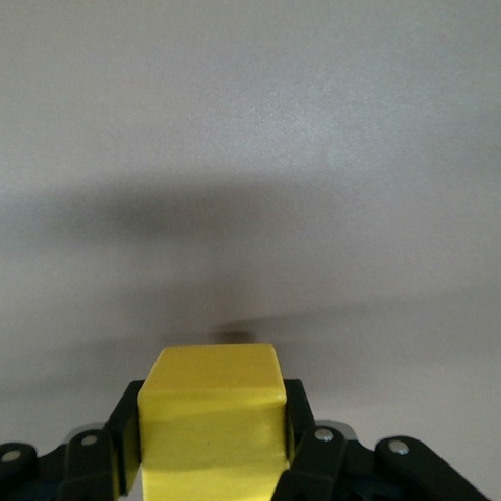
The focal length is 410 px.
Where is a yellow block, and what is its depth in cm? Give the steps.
Location: (211, 401)
Opposite edges: (140, 424), (284, 422)
Span in the image = √((284 − 140)² + (424 − 422)²) = 144 px
Real span ≈ 4.6 cm
Depth = focal length × real span ÷ span in the image = 410 × 4.6 ÷ 144 = 13.1 cm
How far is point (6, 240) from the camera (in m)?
0.183
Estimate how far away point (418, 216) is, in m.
0.179
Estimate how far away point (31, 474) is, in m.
0.105
